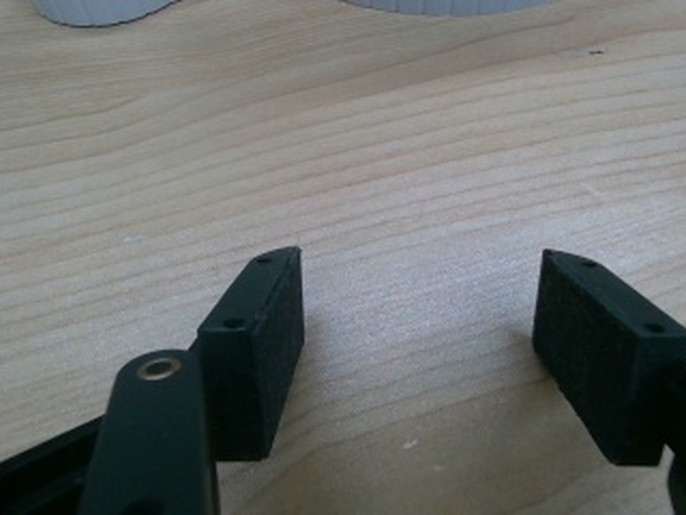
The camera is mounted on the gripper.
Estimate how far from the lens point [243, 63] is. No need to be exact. around 16 cm
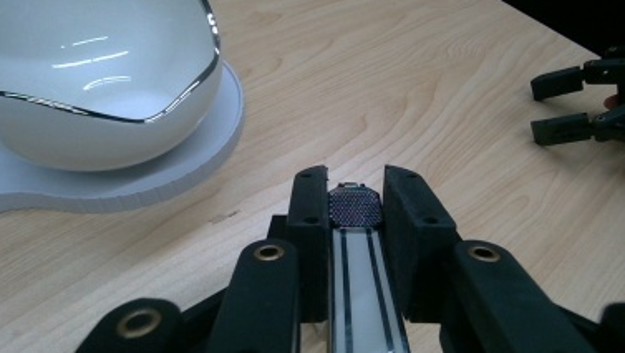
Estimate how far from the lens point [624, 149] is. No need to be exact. around 32 cm
